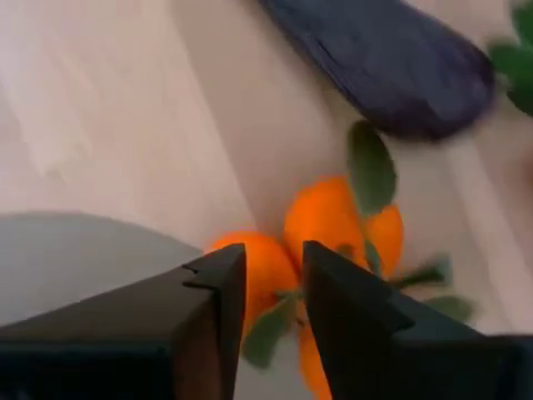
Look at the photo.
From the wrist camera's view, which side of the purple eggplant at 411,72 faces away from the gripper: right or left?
Right.
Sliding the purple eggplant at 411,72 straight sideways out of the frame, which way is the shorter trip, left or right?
Right.
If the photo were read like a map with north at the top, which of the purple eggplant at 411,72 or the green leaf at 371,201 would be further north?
The purple eggplant.
